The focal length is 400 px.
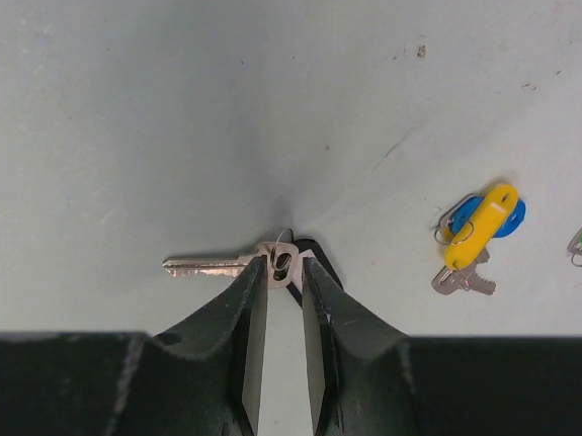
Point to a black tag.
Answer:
(315, 253)

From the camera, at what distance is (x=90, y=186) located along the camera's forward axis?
0.401 feet

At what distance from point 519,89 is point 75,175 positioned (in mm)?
169

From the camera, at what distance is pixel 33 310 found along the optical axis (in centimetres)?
13.8

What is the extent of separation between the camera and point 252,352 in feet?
0.302

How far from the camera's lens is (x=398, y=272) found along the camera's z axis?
7.73 inches

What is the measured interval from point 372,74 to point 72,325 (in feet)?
0.469

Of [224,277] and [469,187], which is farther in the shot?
[469,187]

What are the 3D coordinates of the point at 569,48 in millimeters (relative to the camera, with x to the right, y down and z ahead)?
(112, -68, 159)

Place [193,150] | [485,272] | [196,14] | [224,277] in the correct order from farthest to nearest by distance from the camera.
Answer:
[485,272], [224,277], [193,150], [196,14]

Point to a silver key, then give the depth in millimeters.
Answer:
(212, 267), 154 millimeters

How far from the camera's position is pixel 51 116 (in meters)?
0.108

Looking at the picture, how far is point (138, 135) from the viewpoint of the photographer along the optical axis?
4.68 inches

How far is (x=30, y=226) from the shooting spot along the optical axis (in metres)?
0.122

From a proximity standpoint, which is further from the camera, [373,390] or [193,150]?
[193,150]

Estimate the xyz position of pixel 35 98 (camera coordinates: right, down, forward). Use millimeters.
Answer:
(-69, -32, 105)

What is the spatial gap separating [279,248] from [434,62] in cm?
8.9

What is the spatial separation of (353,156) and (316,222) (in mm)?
30

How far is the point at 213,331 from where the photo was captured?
0.080m
